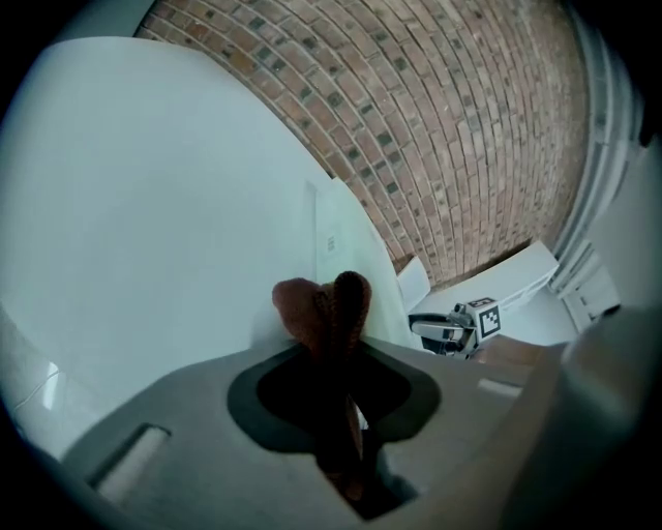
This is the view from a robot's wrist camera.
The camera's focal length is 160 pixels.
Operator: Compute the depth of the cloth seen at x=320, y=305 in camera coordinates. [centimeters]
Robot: 9.5 cm
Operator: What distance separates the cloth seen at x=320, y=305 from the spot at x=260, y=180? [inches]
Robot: 7.2 in
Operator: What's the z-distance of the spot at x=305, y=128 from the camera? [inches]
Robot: 15.8 in
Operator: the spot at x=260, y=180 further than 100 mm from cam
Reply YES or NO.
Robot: YES
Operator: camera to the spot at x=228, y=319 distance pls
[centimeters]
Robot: 9.1 cm
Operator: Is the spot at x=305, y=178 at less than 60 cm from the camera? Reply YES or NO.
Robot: YES
